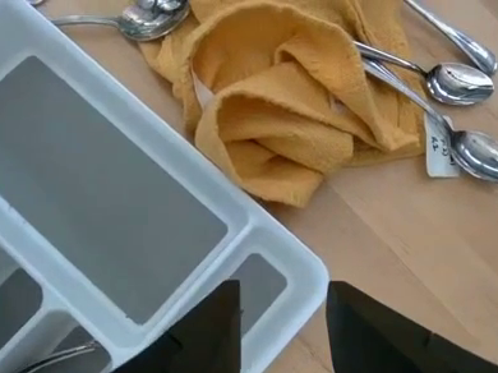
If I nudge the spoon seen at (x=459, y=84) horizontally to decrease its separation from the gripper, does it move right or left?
left

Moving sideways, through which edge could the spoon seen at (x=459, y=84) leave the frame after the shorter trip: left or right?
right

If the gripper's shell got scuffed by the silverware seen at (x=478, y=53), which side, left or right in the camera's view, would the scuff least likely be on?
left

